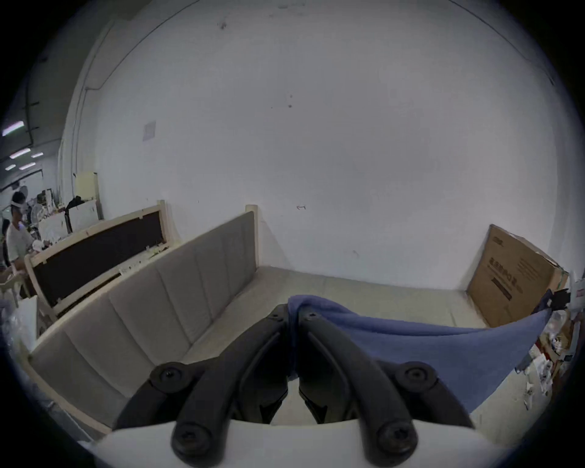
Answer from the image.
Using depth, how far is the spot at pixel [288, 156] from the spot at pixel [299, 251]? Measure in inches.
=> 21.3 in
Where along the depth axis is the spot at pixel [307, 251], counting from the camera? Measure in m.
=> 1.004 m
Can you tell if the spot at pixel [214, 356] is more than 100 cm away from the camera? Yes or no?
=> no
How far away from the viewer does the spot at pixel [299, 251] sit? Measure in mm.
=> 1019 mm
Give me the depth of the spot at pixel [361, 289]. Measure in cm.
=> 88.7 cm
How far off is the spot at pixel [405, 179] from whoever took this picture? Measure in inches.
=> 28.8 in
